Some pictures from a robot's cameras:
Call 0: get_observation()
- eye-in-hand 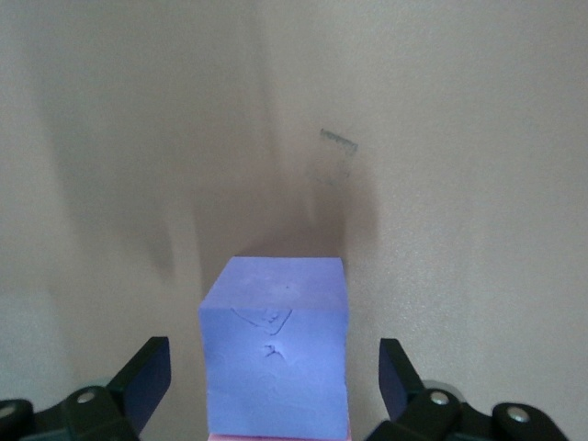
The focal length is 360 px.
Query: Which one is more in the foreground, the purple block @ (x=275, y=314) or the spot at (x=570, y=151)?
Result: The purple block @ (x=275, y=314).
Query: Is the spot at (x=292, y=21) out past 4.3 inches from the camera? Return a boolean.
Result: True
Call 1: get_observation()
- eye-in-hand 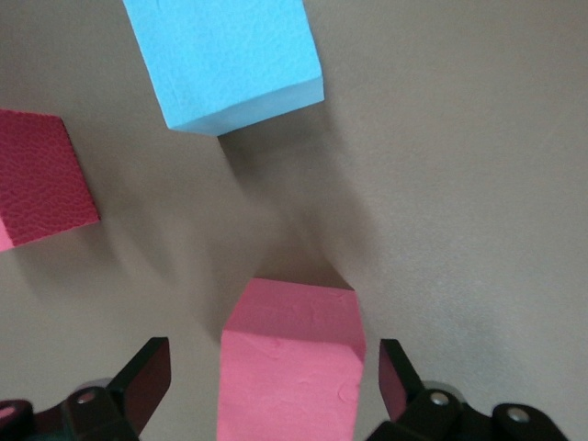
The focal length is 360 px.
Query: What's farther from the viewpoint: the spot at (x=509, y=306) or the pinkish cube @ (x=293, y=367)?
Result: The spot at (x=509, y=306).
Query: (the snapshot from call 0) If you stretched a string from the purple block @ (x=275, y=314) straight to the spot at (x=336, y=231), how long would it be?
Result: Approx. 2.6 inches.
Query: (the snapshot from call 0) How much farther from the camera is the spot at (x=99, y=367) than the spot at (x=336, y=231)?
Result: Approx. 1.1 inches.
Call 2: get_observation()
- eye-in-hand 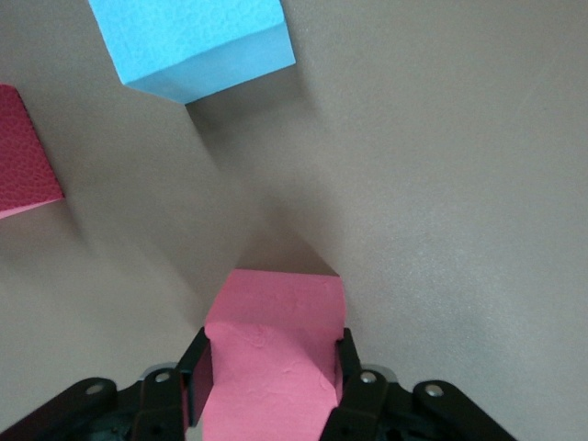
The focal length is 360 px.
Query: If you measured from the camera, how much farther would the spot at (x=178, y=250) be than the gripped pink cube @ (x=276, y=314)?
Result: Approx. 2.0 inches.
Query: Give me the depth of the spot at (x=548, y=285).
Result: Approx. 7.5 inches.
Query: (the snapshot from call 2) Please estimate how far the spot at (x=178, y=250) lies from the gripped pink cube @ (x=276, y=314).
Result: Approx. 3.1 inches.
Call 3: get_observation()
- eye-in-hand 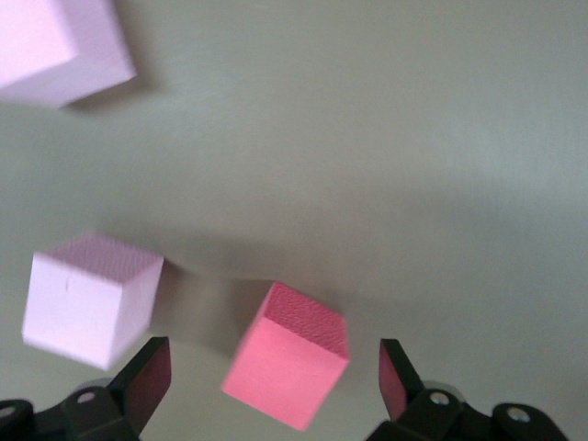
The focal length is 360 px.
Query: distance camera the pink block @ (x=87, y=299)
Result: Approx. 8.8 inches.
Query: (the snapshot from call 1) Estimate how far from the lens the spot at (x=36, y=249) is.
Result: Approx. 8.2 inches.
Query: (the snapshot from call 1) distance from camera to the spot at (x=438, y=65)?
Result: Approx. 6.8 inches.
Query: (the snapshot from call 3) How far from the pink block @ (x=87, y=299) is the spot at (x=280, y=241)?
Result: Approx. 5.2 inches.
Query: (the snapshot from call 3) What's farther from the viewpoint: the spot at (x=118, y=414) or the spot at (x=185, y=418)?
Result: The spot at (x=185, y=418).
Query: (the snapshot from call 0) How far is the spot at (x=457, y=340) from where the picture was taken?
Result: Approx. 7.8 inches.
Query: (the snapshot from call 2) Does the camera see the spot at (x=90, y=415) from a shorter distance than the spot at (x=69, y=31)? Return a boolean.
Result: True
